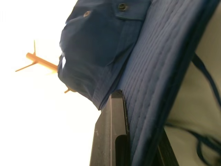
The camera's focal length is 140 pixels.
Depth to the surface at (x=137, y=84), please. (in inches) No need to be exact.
3 in.
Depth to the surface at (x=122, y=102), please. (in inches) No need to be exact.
3 in.
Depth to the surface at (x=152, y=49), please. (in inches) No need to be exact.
3 in.
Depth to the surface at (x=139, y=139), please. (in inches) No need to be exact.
2 in.
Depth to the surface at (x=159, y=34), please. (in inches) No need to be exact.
3 in.
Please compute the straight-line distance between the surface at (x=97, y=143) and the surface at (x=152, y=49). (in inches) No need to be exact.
2 in.
